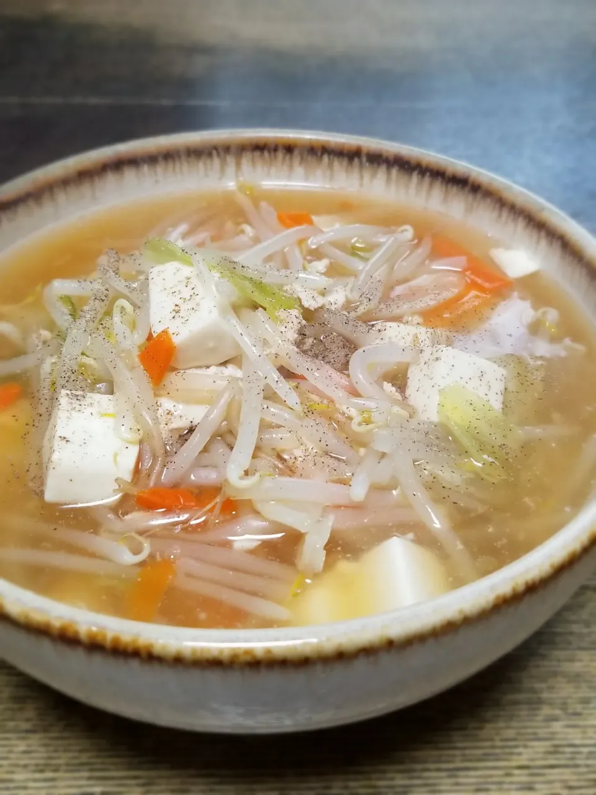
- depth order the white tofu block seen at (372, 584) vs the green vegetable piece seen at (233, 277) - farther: The green vegetable piece.
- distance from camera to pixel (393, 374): 27.1 cm.
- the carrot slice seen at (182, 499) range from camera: 23.9 cm.
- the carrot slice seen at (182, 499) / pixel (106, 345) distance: 4.7 cm.
